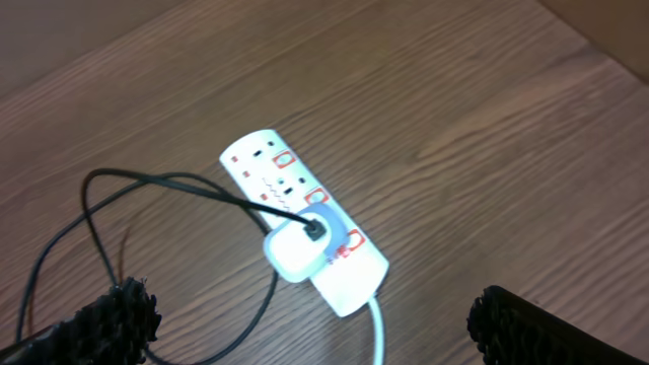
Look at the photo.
**What is the separation between the fingertips and the white plug block seen at (274,177), in meters? Leave out the unit.**
0.245

